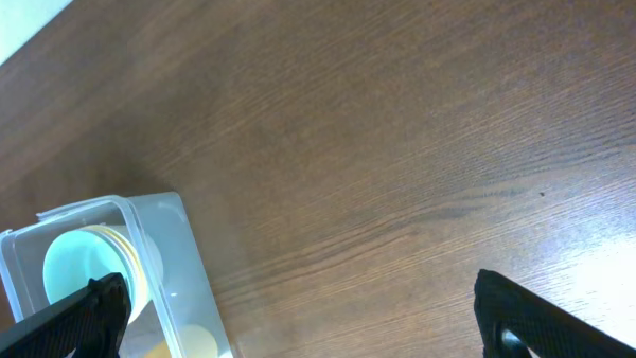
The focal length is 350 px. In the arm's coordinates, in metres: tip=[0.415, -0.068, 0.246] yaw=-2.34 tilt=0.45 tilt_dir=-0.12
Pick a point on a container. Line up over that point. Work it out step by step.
Container: pixel (180, 310)
Spot straight below the gripper: (368, 184)
Gap right in the image ≈ -0.170 m
Gap up in the image ≈ -0.125 m
Image right, in the arm's axes = (cos(yaw), sin(yaw)) = (cos(-2.34), sin(-2.34)) = (-0.696, -0.718)
Image up, in the arm's axes = (-sin(yaw), cos(yaw)) = (0.718, -0.696)
Move = gap right × image right + gap up × image up = -0.170 × (-0.696, -0.718) + (-0.125) × (0.718, -0.696) = (0.029, 0.209) m
Target = tip + move = (0.415, -0.068) + (0.029, 0.209) = (0.444, 0.141) m
Length of the move = √(0.029² + 0.209²) = 0.211 m
Lined up before moving (within 0.02 m)? 0.211 ≥ 0.02, so no
